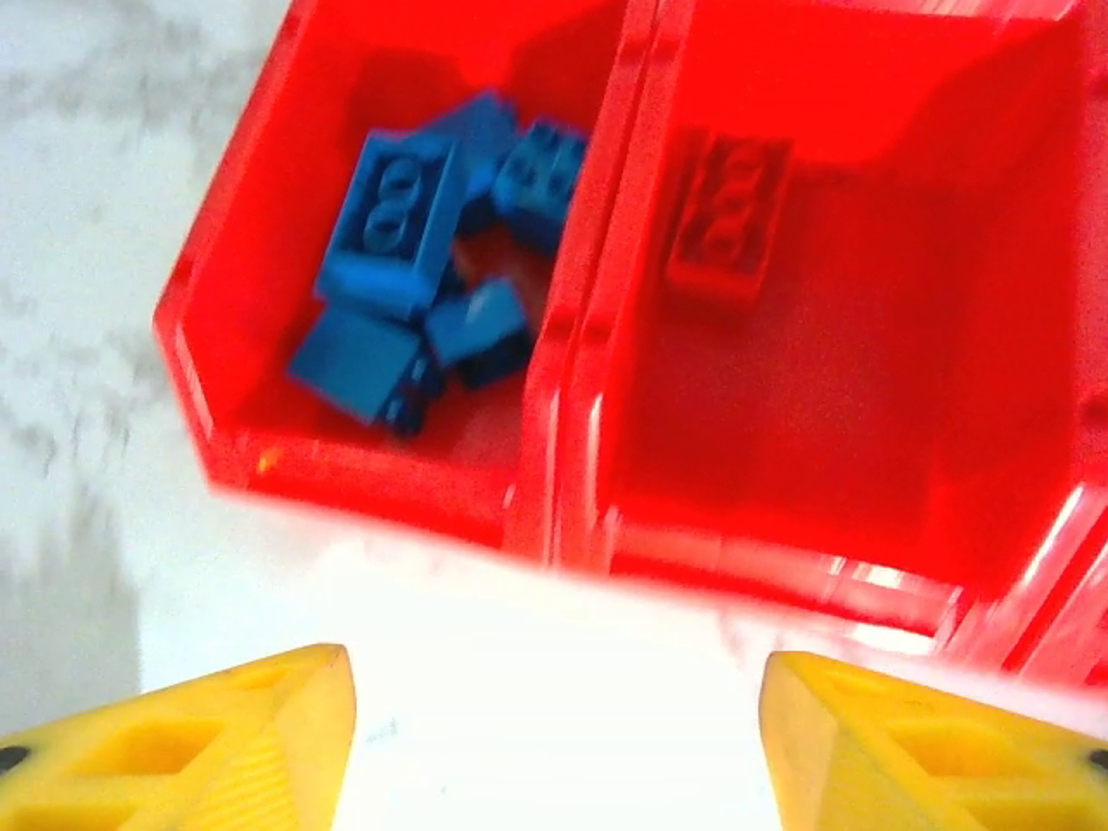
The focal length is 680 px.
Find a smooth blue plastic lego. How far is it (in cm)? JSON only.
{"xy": [537, 180], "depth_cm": 23.0}
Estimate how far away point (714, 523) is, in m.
0.185
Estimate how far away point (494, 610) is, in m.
0.231
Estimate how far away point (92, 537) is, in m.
0.261
